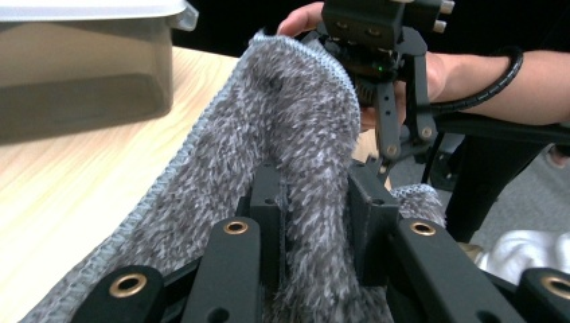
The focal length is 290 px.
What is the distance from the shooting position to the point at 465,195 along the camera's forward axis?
0.47 meters

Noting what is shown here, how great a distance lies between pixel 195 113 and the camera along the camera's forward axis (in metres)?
0.37

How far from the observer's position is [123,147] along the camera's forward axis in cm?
30.4

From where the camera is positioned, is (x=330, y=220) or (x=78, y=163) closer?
(x=330, y=220)

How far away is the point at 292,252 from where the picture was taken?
0.08 meters

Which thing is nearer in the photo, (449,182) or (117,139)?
(117,139)

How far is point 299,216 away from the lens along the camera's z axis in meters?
0.08

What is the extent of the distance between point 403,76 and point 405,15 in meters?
0.04

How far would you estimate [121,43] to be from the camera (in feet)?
0.90

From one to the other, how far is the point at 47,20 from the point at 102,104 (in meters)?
0.09

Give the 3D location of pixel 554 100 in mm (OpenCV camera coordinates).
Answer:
(297, -68, 319)

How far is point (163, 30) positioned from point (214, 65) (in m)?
0.18

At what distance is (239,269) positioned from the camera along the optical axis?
56 mm

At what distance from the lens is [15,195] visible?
243mm

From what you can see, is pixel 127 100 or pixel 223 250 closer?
pixel 223 250

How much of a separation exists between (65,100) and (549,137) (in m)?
0.56

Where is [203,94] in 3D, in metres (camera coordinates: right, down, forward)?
(-0.112, -0.092, 0.402)

